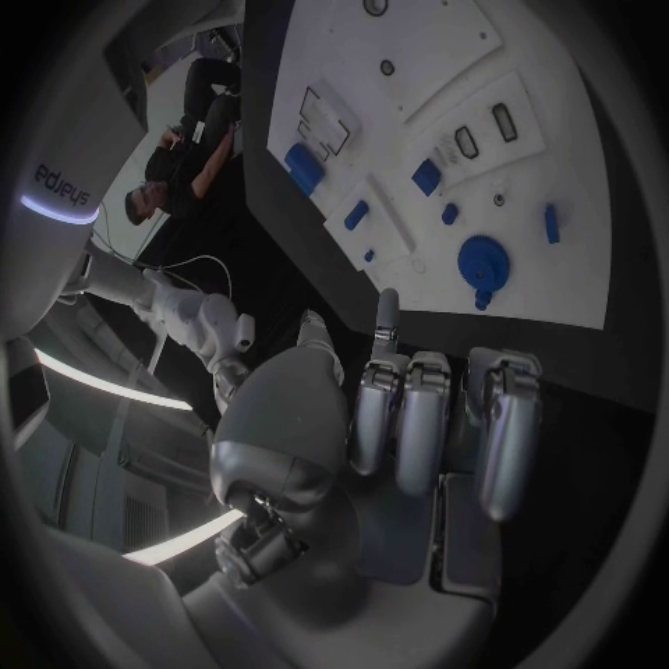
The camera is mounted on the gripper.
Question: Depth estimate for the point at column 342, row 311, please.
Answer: around 714 mm

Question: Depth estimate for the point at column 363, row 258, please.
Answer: around 337 mm

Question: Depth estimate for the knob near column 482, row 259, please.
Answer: around 159 mm

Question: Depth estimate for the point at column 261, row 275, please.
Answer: around 1074 mm

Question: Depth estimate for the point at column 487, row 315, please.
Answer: around 224 mm

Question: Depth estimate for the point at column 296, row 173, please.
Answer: around 250 mm

